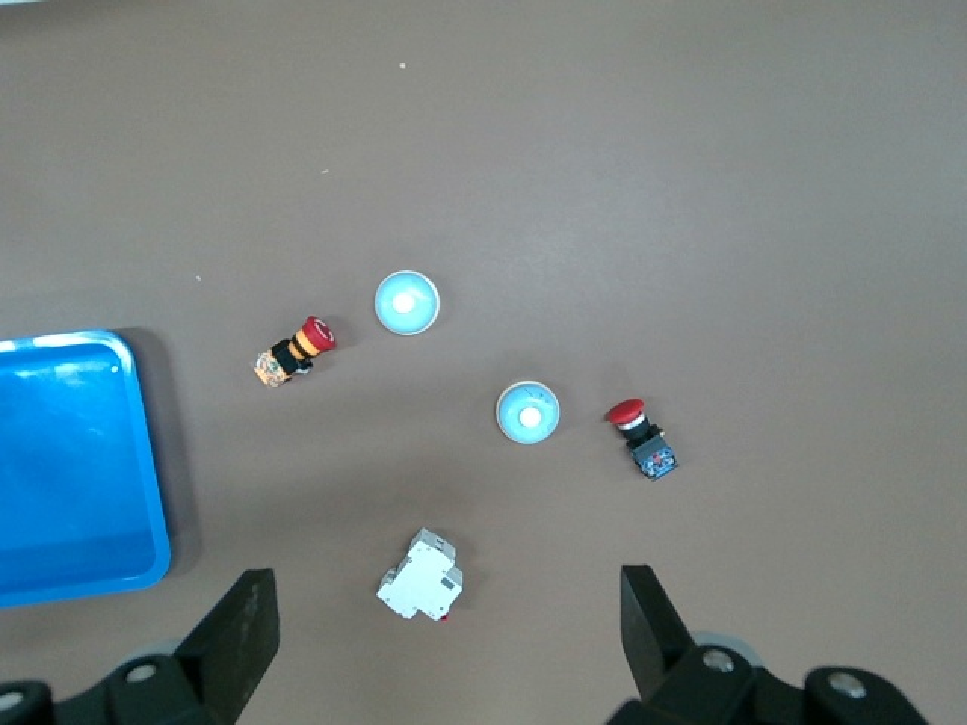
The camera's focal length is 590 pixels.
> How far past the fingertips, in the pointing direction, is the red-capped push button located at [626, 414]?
407 millimeters
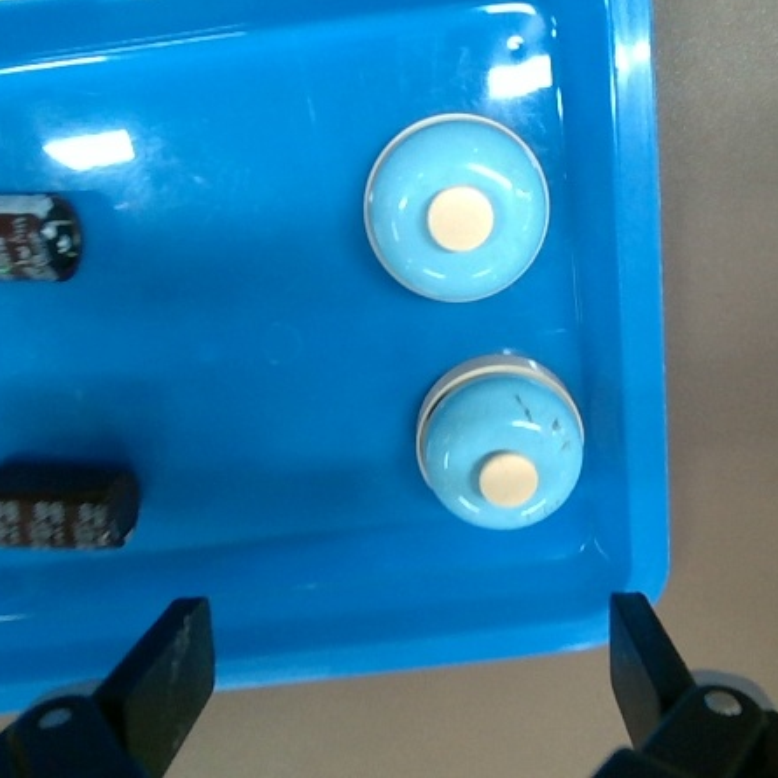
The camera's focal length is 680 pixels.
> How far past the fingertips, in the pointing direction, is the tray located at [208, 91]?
83 millimeters
